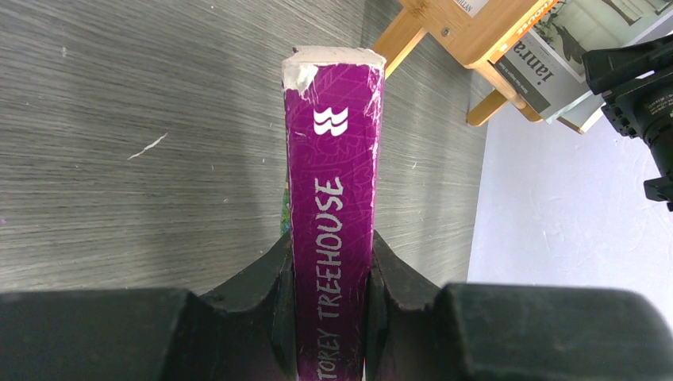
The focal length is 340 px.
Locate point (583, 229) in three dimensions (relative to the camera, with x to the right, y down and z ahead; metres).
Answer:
(0.465, 0.069, 0.637)

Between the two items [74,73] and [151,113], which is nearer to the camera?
[74,73]

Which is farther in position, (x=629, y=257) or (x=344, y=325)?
(x=629, y=257)

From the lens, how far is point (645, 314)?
3.3cm

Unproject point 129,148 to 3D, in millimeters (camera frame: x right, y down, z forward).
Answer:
(-111, -24, 183)

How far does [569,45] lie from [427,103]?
194mm

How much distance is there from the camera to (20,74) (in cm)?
14.6

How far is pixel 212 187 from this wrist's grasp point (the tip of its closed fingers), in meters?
0.11

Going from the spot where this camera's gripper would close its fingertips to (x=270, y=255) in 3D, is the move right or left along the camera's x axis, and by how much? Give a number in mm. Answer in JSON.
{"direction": "left", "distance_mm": 18}

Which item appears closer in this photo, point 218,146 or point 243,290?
point 243,290

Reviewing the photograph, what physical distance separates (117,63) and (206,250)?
12.1 cm

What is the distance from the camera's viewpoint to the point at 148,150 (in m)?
0.19

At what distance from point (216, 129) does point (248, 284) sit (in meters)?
0.16

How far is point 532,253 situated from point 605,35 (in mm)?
418

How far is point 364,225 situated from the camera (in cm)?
9.2

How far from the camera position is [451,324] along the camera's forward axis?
0.125ft

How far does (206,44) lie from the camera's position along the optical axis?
210 mm

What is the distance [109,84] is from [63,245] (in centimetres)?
8.3

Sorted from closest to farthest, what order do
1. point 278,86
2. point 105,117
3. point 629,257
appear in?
1. point 105,117
2. point 278,86
3. point 629,257

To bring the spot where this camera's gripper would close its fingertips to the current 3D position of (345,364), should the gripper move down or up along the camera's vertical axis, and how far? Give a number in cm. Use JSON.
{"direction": "down", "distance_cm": 3.7}

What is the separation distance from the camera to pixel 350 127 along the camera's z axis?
81 millimetres

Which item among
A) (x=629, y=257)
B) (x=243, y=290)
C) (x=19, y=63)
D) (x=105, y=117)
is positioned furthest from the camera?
(x=629, y=257)

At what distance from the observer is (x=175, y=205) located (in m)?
0.21

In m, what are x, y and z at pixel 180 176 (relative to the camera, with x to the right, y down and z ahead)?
(-0.095, -0.010, 0.208)

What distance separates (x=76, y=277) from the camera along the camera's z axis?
0.17m

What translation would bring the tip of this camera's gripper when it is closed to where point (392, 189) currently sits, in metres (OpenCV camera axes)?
(0.071, -0.022, 0.272)

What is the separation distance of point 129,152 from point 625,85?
1.497ft
